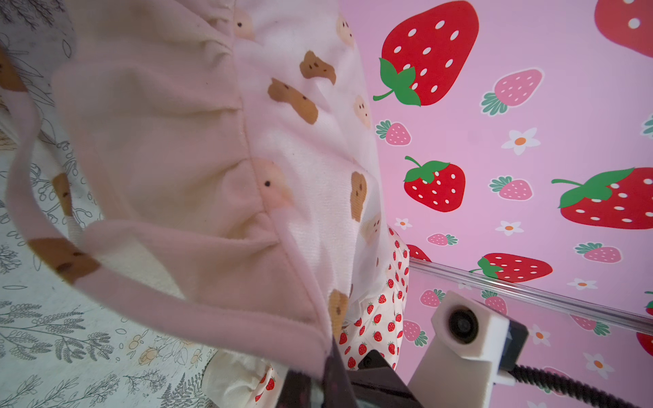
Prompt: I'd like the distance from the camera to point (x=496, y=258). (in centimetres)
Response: 75.4 cm, roughly.

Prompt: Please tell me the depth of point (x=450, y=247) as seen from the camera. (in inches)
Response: The camera is 31.9 in from point (x=450, y=247).

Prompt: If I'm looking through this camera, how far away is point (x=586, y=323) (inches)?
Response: The depth is 27.9 in.

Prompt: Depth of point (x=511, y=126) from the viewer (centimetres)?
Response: It's about 48.2 cm away.

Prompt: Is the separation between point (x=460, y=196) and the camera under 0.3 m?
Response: No

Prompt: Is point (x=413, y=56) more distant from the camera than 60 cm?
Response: No

